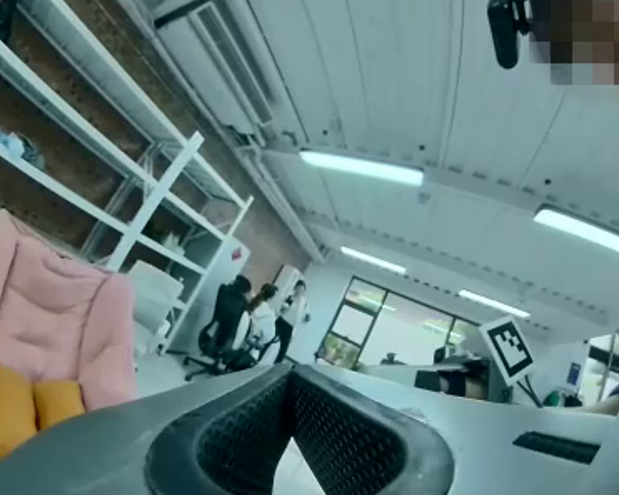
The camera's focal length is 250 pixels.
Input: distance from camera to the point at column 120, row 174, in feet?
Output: 6.4 ft.
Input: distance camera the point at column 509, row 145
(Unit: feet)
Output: 5.5 ft.
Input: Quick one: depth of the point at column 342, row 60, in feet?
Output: 5.6 ft.
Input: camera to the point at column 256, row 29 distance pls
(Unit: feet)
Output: 5.3 ft.
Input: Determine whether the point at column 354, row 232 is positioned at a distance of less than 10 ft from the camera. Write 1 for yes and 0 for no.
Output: 0
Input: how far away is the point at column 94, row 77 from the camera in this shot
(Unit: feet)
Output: 4.4 ft.
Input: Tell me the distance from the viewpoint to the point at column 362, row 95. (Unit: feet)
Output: 6.4 ft.
